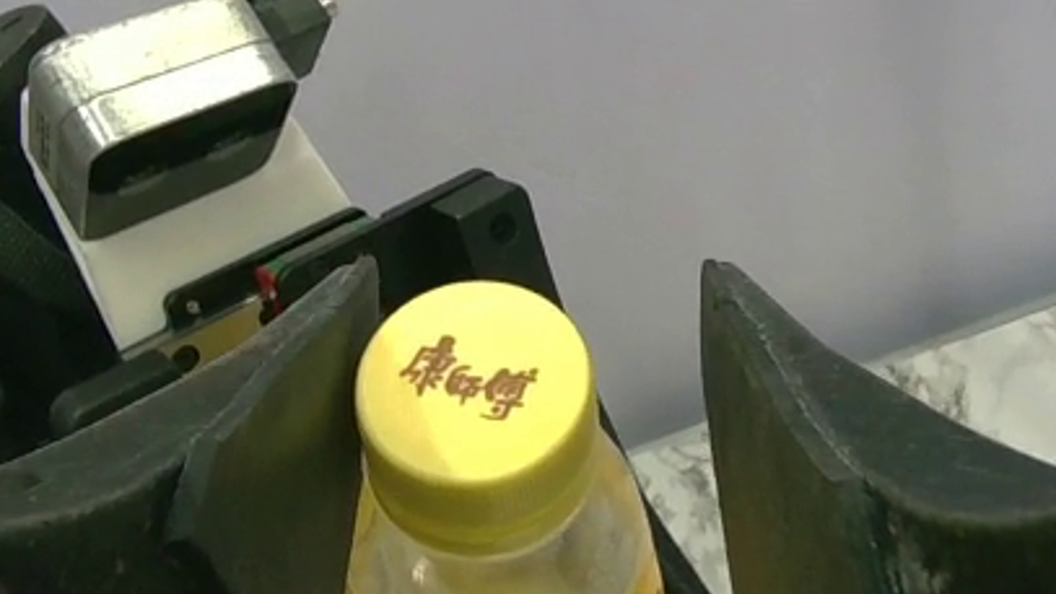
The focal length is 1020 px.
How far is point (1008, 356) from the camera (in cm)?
75.2
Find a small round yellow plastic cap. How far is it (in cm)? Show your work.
Location: (476, 380)
Edges: (459, 283), (497, 550)
Size in pixels = √((497 − 459)² + (550 − 283)²) = 270 px
Actual size ≈ 3.3 cm
Distance = focal length × actual size / size in pixels = 1020 × 3.3 / 270 = 12.5 cm
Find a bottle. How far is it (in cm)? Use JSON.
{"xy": [504, 587], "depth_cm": 13.3}
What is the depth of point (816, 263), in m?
0.75
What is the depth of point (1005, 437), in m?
0.70
